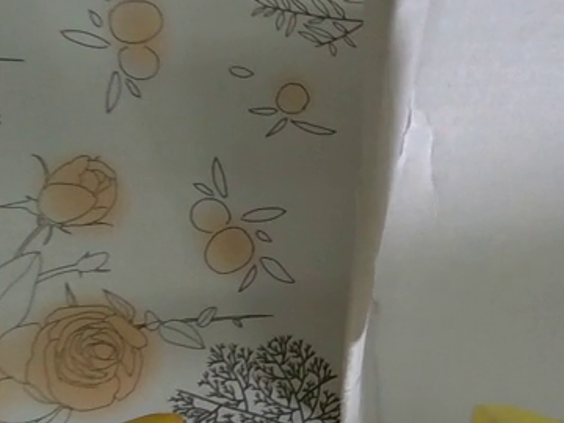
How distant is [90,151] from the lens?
152 millimetres

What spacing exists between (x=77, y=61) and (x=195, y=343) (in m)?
0.075

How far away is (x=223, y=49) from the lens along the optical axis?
15.7 centimetres

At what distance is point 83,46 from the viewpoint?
0.498ft

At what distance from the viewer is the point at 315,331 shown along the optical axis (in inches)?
6.28

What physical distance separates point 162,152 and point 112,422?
2.67 inches

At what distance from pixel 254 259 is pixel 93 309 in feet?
0.135

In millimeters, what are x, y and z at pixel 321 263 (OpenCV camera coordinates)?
(11, 14, 160)

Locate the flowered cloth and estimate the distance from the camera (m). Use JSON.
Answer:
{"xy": [46, 154], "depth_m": 0.150}

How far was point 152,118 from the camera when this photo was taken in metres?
0.154

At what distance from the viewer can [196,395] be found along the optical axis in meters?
0.155

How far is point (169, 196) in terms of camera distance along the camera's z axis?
0.154 metres

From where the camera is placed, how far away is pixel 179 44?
155 mm

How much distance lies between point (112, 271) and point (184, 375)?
0.031 m

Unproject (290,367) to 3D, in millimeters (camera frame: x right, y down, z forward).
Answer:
(2, 41, 158)
